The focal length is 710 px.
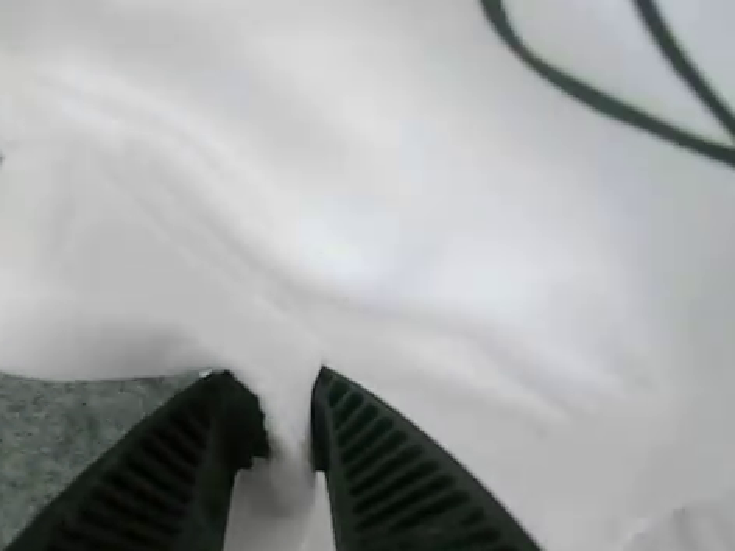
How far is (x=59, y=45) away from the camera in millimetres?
133

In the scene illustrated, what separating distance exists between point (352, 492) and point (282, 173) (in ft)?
0.225

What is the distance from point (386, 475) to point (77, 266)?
0.090m

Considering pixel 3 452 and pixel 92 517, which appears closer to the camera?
pixel 92 517

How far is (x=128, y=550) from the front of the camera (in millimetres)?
82

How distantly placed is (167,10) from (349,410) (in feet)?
0.262

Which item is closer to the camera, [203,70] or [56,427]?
[203,70]

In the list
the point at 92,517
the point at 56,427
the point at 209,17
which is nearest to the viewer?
the point at 92,517

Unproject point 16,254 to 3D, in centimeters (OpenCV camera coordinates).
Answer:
(-7.7, -0.5, 15.1)

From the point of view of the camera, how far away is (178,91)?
13.6cm

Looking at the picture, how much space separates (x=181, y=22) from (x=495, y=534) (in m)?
0.102

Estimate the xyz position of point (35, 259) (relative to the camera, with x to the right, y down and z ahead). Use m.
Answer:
(-0.073, -0.004, 0.151)

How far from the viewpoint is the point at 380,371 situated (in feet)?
0.506

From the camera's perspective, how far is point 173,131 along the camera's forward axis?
139 mm

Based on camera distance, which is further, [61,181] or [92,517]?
[61,181]

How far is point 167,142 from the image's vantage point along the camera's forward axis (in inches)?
5.49

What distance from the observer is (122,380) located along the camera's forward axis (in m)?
0.165

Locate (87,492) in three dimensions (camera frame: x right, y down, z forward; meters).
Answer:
(-0.037, 0.028, 0.090)

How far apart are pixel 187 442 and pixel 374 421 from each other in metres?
0.029

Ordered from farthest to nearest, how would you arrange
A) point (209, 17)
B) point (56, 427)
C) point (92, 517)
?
point (56, 427) > point (209, 17) > point (92, 517)

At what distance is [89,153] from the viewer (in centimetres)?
14.0

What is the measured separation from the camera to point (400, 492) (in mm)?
96
